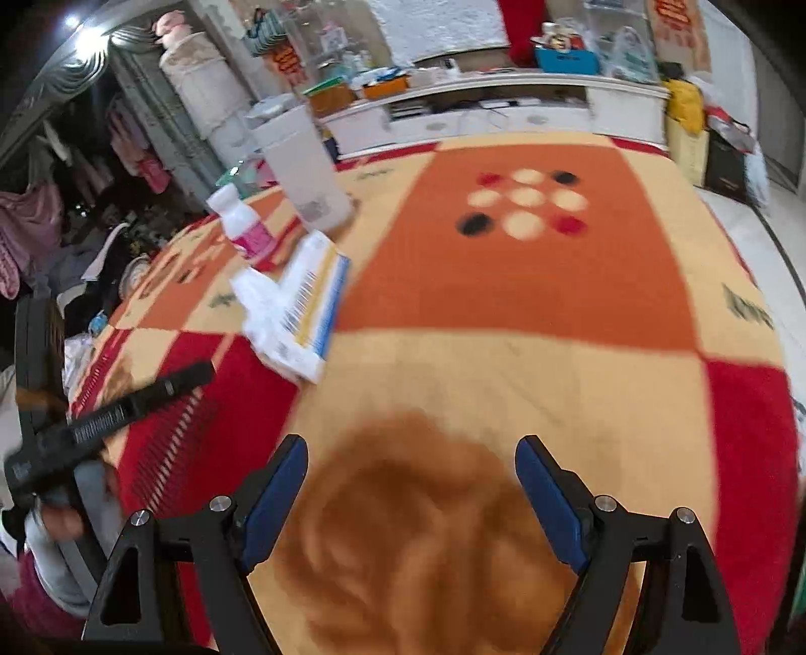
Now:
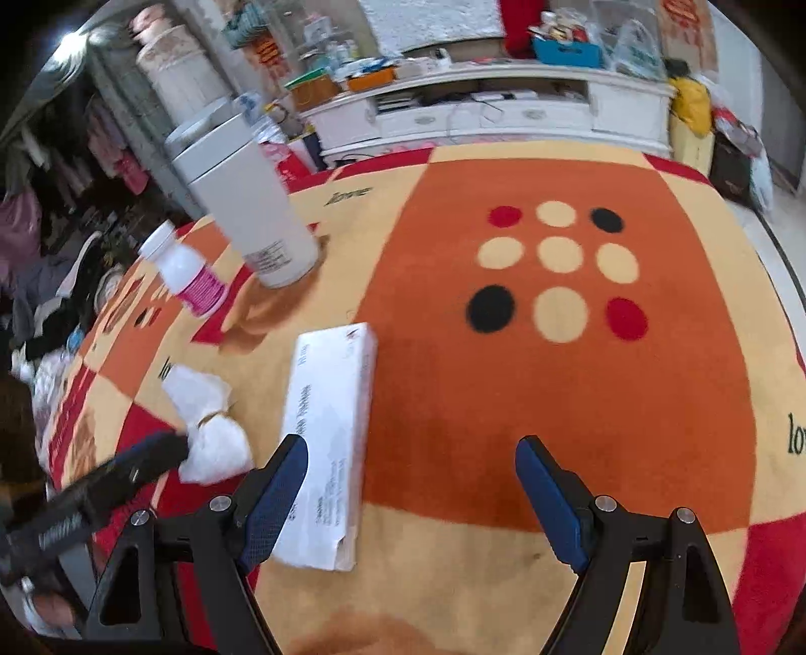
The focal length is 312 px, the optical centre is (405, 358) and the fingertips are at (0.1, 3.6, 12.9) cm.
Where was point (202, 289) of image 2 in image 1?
[256, 237]
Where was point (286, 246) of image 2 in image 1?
[329, 201]
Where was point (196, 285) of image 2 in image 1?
[251, 233]
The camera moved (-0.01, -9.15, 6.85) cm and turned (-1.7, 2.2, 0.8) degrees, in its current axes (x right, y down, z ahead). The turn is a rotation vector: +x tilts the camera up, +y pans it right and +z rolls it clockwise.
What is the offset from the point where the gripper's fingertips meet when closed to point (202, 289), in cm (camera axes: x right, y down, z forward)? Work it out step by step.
In image 1: (256, 237)
Lens distortion: too large to triangulate
Depth ≈ 26.0 cm
Right of the camera ≈ -20.4 cm
Down from the camera ≈ -6.9 cm
Offset = (right, down, depth) - fingertips = (-20.4, -6.9, 26.0) - (0.1, 3.6, 12.9) = (-20.5, -10.5, 13.1) cm
Would the fingertips close on that exact spot? no
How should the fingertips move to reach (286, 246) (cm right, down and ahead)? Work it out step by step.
In image 1: (329, 201)
Lens distortion: too large to triangulate
Depth ≈ 23.2 cm
Right of the camera ≈ -9.8 cm
Down from the camera ≈ -9.2 cm
Offset = (right, down, depth) - fingertips = (-9.8, -9.2, 23.2) - (0.1, 3.6, 12.9) = (-9.9, -12.8, 10.3) cm
Would the fingertips close on that exact spot? no
